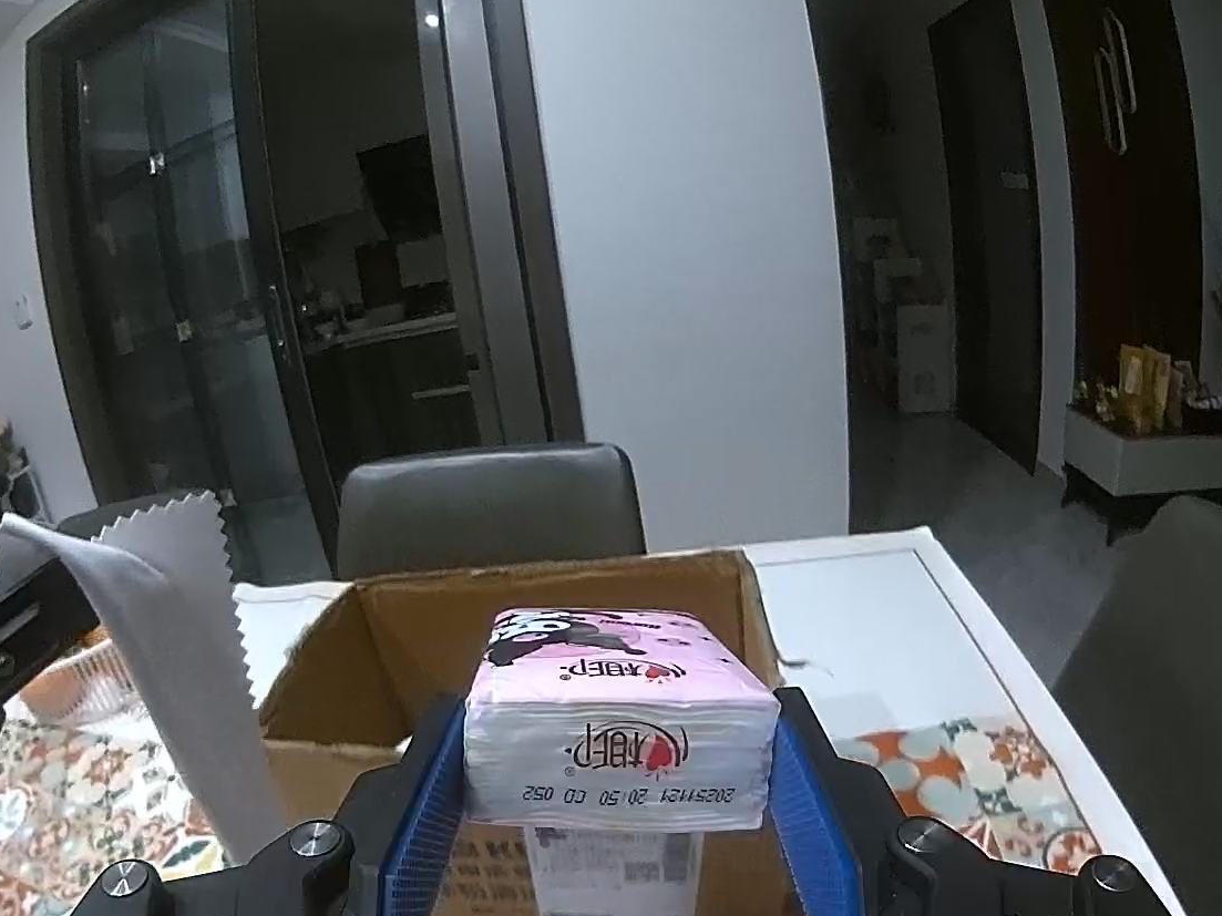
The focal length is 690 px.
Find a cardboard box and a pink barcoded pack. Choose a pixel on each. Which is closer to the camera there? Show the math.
Cardboard box: at (392, 644), depth ≈ 39.6 cm
Pink barcoded pack: at (595, 719), depth ≈ 10.3 cm
Compare the depths: 10.3 < 39.6
Answer: pink barcoded pack
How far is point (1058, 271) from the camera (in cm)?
199.3
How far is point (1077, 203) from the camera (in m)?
1.75
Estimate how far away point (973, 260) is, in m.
2.79
